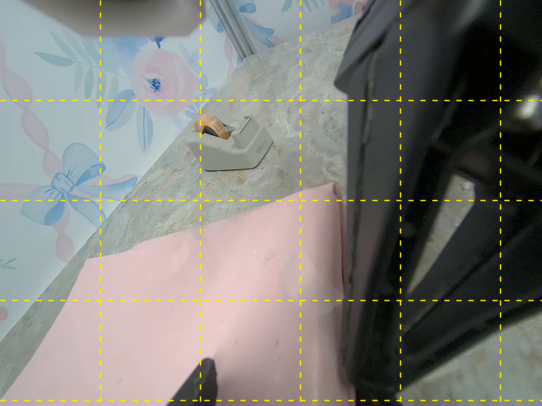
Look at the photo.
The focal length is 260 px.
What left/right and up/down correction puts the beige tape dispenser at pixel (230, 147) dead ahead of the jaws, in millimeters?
68 millimeters to the left and 24 millimeters up
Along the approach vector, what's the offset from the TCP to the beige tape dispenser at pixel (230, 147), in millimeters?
about 271 millimeters
